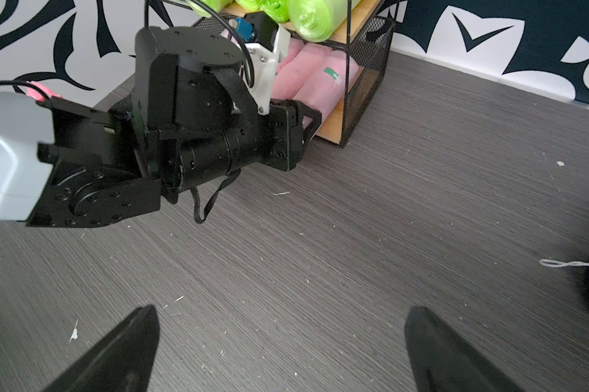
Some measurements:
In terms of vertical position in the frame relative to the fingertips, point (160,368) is further down.
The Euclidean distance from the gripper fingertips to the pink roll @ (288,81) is 35 cm.
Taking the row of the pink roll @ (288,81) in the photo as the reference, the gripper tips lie below it.
